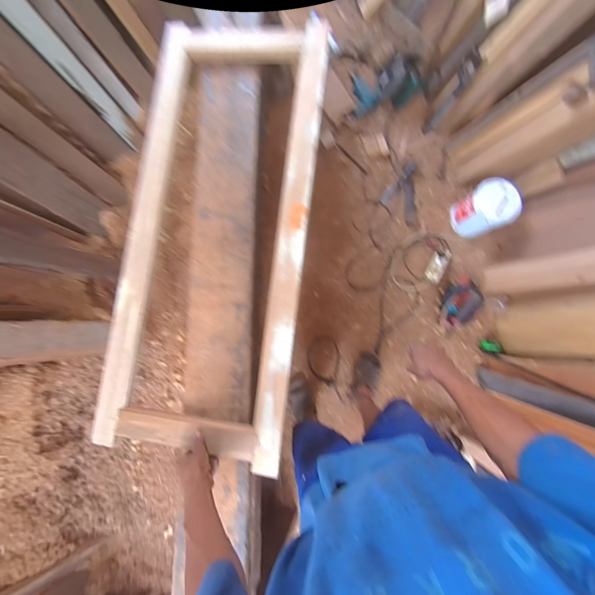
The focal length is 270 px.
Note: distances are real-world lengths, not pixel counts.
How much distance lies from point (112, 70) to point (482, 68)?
1470mm

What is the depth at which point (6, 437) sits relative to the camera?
768 mm

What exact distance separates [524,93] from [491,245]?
558mm

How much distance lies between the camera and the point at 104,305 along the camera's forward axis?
94.9 centimetres

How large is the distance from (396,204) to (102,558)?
1837mm

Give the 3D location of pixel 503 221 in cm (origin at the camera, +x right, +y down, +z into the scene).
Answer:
(80.5, -29.8, 104.5)

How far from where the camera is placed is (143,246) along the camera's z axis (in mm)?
709

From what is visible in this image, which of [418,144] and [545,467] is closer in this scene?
[545,467]

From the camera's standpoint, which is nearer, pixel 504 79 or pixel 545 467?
pixel 545 467

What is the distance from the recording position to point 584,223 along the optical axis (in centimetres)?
101.9

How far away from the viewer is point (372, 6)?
1.313 metres

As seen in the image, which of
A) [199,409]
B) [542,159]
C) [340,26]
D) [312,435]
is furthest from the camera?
[340,26]

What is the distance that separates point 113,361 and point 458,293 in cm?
124.6

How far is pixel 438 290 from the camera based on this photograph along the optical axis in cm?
121.7

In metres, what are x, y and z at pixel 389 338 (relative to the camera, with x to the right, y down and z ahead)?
(0.429, 0.193, 1.255)

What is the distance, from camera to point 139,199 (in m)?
0.726

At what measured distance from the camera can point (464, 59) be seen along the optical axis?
108.5cm

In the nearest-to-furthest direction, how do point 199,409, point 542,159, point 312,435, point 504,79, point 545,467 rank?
1. point 545,467
2. point 199,409
3. point 312,435
4. point 504,79
5. point 542,159

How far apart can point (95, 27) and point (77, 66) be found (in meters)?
0.223

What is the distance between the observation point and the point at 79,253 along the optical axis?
965 mm

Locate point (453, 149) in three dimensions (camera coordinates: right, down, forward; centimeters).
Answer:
(71.9, -68.1, 123.4)

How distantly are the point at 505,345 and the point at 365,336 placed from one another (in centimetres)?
59.0

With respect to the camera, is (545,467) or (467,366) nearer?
(545,467)
